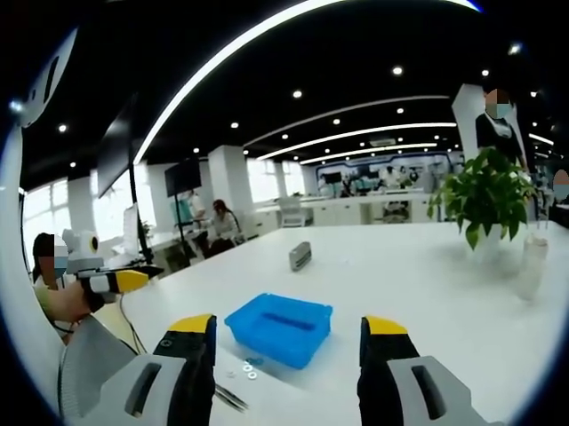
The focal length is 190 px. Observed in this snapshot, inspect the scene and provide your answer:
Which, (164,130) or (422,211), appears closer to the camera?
(422,211)

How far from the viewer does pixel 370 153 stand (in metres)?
4.889

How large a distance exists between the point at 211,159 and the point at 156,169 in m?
1.425

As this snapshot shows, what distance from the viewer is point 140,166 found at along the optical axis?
10.605 feet

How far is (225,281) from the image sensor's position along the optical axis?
60.2cm

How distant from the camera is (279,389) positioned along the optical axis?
193 mm

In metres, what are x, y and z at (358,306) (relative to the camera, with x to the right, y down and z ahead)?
(0.156, 0.168, 0.361)

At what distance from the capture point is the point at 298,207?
3.160 metres

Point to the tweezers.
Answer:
(229, 398)

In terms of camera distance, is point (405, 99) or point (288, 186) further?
point (288, 186)

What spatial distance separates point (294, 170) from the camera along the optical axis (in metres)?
5.447

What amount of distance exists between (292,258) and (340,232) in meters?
0.511

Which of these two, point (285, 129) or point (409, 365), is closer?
point (409, 365)

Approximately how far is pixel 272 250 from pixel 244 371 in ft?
2.195

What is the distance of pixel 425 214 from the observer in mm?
2025

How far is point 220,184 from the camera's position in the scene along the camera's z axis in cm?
418.1

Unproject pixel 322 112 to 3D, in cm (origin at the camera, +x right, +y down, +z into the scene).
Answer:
(72.9, -238.9, 326.6)

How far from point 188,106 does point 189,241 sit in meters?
2.196

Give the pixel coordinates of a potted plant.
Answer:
(484, 200)
